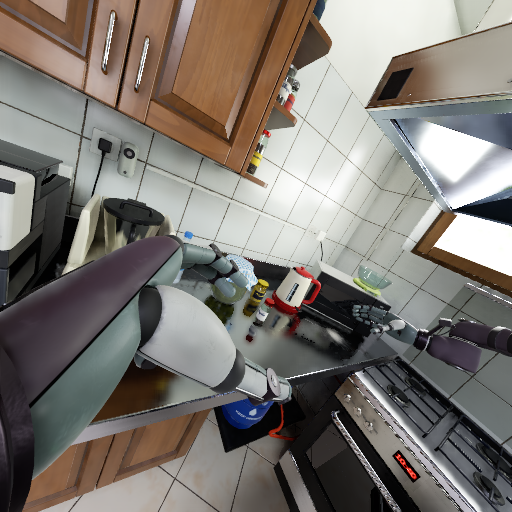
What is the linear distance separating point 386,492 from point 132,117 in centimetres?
140.3

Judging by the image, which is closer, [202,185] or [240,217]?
[202,185]

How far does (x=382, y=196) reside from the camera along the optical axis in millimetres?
1504

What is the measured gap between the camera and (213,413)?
4.221ft

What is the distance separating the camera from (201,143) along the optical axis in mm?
579

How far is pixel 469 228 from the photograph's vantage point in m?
1.864

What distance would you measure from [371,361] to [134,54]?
4.773 ft

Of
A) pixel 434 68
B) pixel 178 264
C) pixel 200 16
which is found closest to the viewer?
pixel 178 264

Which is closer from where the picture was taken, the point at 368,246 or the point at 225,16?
the point at 225,16

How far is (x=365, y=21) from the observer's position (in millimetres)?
912

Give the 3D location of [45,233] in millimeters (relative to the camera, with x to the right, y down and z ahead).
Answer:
(-591, -63, 559)

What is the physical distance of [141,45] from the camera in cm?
43.9

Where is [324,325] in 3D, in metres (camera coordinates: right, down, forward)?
(0.392, 0.397, 1.137)

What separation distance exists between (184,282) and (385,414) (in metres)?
0.978

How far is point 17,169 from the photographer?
1.362ft

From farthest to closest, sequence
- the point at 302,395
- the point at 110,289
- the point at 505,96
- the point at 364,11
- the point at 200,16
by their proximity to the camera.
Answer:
the point at 302,395 → the point at 364,11 → the point at 200,16 → the point at 505,96 → the point at 110,289

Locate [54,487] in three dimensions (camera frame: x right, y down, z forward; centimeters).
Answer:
(-69.6, 79.9, 68.7)

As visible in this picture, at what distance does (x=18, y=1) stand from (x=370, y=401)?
1.466m

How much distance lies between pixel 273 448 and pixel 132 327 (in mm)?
1696

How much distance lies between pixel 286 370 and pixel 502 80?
89.4 cm

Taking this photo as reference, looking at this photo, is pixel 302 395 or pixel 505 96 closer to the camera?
pixel 505 96

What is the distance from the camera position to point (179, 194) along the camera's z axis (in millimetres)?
913

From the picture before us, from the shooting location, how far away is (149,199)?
870 millimetres
